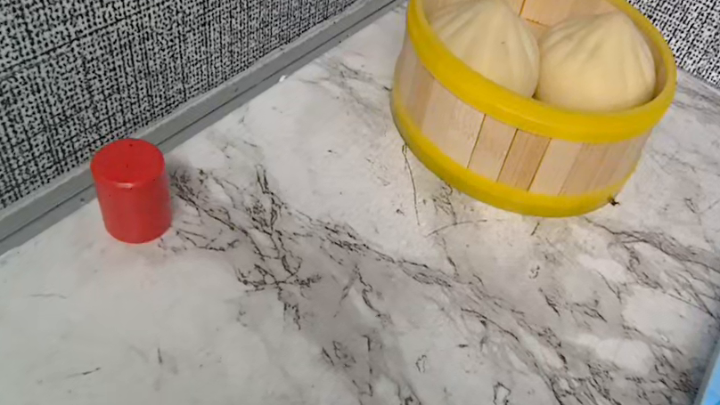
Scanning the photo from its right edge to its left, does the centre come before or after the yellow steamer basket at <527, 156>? After
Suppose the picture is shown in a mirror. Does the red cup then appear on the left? No
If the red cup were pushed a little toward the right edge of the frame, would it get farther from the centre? No
